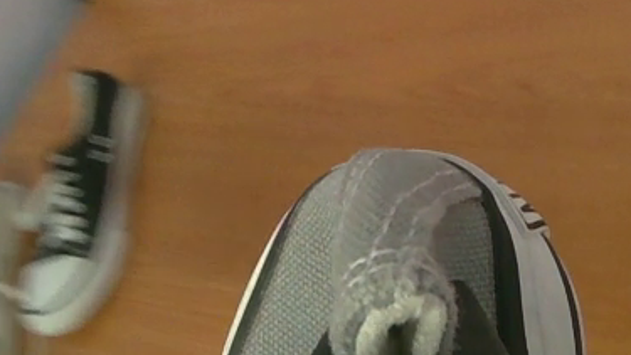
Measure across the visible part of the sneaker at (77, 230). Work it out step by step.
Physical span ≈ 25.0 cm
Edges: (64, 332), (99, 72)
Span in pixels = sqrt((99 - 64)^2 + (332 - 72)^2) = 262 px
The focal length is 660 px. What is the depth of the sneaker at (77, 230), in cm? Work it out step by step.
Depth = focal length * physical span / span in pixels = 660 * 25.0 / 262 = 63.0 cm
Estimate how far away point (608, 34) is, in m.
0.505
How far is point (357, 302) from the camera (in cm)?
7.8
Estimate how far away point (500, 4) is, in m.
0.565
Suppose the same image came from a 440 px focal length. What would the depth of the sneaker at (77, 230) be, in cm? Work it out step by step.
Depth = focal length * physical span / span in pixels = 440 * 25.0 / 262 = 42.0 cm
